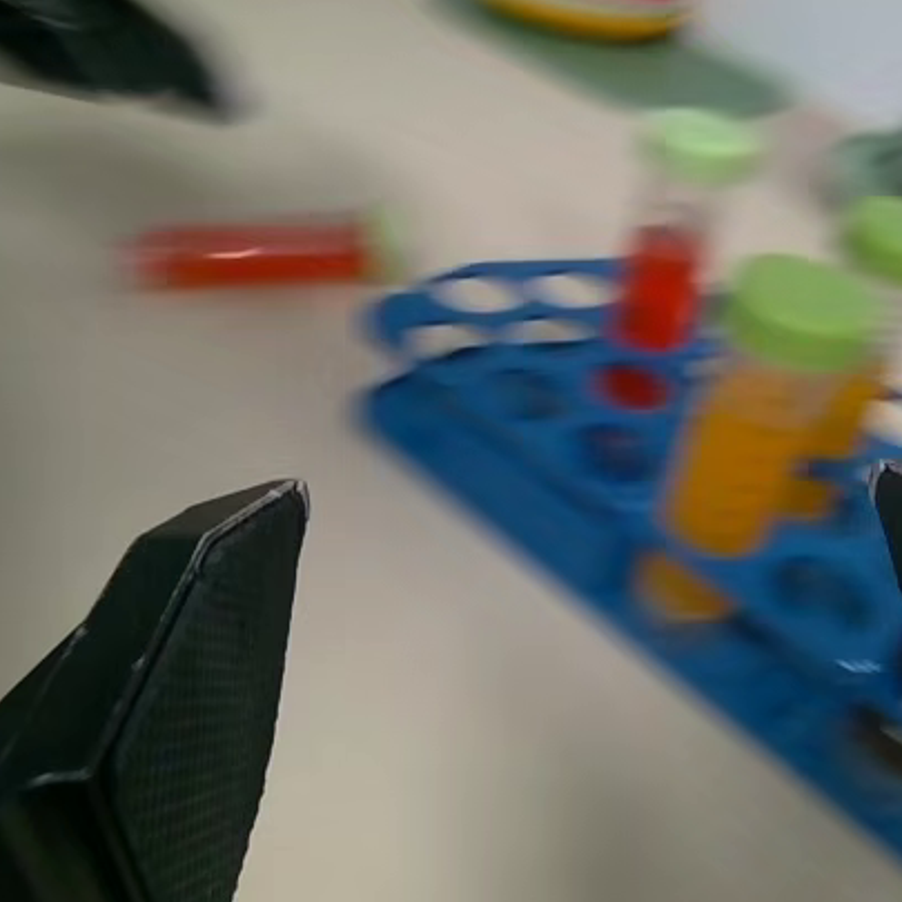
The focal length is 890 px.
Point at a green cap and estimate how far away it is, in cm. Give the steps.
Position in the image: (798, 312)
Edge pixels: (735, 289), (872, 341)
Size in pixels = √((872 - 735)² + (341 - 289)²) = 147 px
Actual size ≈ 3.0 cm
Distance from the camera = focal length · actual size / size in pixels = 890 · 3.0 / 147 = 18.2 cm
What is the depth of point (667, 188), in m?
0.26
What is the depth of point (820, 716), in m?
0.23
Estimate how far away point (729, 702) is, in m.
0.25
